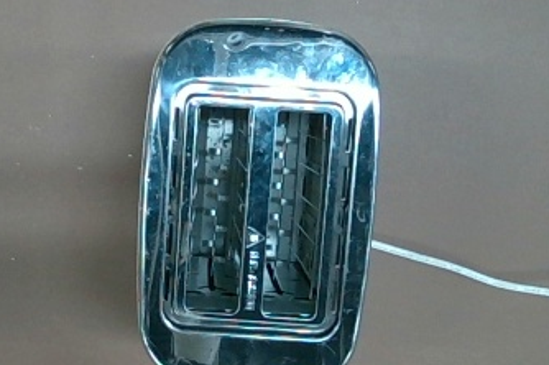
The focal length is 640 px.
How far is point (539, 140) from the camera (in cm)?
59.2
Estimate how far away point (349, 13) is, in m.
0.586
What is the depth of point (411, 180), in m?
0.597
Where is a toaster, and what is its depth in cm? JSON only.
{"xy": [262, 206], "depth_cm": 42.3}
